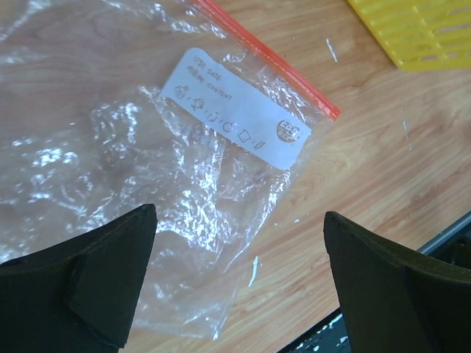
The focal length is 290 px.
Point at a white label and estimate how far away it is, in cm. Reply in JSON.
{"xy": [202, 86], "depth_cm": 25.4}
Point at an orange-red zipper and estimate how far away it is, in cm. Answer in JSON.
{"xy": [296, 82], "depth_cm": 28.2}
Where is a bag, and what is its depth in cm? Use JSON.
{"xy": [137, 102], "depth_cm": 23.6}
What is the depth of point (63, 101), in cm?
21.6
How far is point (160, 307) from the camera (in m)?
0.27
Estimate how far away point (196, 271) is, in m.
0.28
